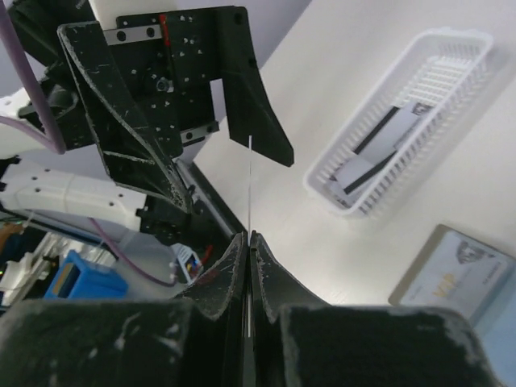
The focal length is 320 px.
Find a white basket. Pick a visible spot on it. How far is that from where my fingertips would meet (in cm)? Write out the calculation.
Where the fingertips would meet: pixel (250, 239), depth ≈ 14.9 cm
White basket: pixel (439, 72), depth ≈ 42.1 cm
Forward = object depth - fingertip depth = 42.1 - 14.9 = 27.2 cm
Right of the fingertips ≈ 24.9 cm
Down from the fingertips ≈ -18.7 cm
Distance = sqrt(forward^2 + right^2 + down^2) = sqrt(27.2^2 + 24.9^2 + (-18.7)^2) = 41.3 cm
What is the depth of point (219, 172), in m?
0.681
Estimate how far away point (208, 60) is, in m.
0.235
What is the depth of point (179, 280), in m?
0.613
